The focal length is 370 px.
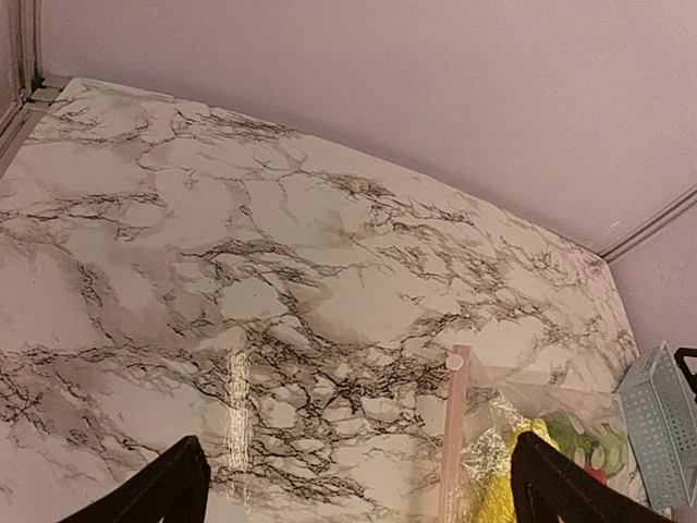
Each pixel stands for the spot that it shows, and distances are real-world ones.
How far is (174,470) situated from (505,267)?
20.27 inches

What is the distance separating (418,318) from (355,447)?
0.154m

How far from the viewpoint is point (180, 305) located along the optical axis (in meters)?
0.267

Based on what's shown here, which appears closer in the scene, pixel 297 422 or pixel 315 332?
pixel 297 422

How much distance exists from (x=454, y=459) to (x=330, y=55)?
1.409 feet

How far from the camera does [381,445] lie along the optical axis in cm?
28.9

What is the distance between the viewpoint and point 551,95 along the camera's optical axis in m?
0.429

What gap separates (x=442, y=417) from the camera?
332mm

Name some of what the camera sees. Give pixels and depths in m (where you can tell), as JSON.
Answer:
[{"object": "blue basket", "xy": [653, 418], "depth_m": 0.442}, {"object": "fake food", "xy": [496, 496], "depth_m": 0.253}, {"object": "zip-top bag", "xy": [512, 409]}]

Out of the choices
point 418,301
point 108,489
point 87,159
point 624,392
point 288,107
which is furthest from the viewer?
point 624,392

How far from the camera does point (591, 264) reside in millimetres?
717

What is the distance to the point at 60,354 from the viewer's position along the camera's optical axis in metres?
0.200

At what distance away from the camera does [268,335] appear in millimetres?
293

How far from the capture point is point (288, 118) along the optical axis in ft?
1.446

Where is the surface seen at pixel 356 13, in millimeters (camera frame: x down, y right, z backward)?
(-276, 1, -333)

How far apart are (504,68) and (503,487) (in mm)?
467

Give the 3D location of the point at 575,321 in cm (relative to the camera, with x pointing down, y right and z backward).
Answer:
(9.1, 37.8, -55.0)

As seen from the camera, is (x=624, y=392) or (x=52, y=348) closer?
(x=52, y=348)
